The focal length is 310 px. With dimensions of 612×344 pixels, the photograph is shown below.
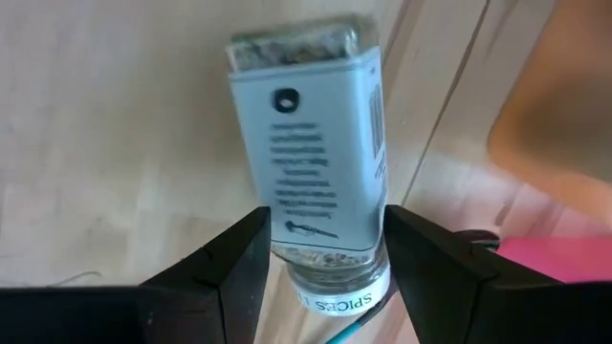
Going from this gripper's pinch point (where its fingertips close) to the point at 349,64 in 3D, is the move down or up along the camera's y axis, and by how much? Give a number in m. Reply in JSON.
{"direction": "up", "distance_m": 0.047}

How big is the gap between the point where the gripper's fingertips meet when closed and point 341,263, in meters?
0.017

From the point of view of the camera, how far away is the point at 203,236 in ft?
0.484

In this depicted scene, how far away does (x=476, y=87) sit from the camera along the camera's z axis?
0.165 metres

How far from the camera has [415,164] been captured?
6.70 inches

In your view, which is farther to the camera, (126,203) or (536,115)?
(536,115)

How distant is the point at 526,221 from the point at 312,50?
0.692ft

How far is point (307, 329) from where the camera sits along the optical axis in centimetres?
18.7

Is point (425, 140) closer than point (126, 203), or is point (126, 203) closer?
point (126, 203)

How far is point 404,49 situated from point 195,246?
0.443 ft

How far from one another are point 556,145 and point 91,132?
20.2cm

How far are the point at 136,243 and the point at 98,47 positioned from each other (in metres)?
0.082

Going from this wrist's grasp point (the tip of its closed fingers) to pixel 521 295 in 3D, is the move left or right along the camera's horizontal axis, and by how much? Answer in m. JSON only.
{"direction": "right", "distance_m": 0.024}

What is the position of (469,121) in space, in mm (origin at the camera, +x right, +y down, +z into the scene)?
(91, -26, 172)

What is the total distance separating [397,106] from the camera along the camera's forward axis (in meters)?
0.155

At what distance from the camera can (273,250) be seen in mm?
122

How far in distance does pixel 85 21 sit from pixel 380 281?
14.2 centimetres

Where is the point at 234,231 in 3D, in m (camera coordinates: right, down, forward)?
(-0.019, 0.017, 0.084)

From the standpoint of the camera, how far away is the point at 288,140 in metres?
0.098

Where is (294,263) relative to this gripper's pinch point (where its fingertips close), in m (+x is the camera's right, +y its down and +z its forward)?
(-0.015, 0.018, 0.012)

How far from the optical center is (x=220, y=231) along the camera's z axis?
0.489 ft

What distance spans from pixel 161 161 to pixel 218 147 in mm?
24

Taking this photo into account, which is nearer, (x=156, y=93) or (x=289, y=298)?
(x=156, y=93)

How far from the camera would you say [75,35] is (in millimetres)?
108

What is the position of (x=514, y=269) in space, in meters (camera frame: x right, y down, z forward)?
(0.043, 0.020, 0.063)
